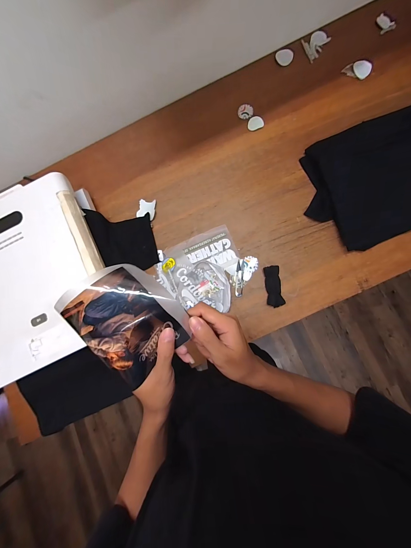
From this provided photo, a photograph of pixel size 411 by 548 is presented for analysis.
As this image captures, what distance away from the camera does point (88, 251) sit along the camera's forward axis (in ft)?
2.087

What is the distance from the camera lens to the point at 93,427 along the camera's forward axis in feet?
4.957

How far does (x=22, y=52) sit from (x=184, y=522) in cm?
106.7

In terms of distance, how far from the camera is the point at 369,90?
77.7 centimetres

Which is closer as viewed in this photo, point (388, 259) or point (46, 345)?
point (46, 345)

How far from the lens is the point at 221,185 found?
785 millimetres

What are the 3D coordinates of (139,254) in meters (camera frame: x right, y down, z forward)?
(-0.224, -0.066, 0.769)

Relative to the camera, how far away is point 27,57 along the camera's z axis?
2.095 feet

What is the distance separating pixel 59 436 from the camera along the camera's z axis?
154.3 centimetres

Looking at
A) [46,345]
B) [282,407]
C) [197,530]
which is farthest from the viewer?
[46,345]

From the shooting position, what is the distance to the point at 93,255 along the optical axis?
641 millimetres

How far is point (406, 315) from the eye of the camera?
1430 millimetres

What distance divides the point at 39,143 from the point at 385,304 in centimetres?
197.4

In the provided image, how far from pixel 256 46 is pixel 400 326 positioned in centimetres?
167.9

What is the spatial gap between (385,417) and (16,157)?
1.245 metres

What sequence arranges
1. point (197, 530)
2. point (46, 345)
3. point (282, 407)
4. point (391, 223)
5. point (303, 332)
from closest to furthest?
point (197, 530) < point (282, 407) < point (46, 345) < point (391, 223) < point (303, 332)

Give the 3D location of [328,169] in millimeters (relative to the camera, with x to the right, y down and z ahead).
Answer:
(388, -330, 714)

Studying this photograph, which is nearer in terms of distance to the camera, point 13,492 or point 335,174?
point 335,174

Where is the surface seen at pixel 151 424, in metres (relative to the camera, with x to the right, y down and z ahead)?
(-0.073, 0.205, 0.306)

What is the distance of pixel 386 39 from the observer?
30.76 inches

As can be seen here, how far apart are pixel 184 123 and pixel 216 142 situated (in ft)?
0.492

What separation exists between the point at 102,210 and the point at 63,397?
25.77 inches
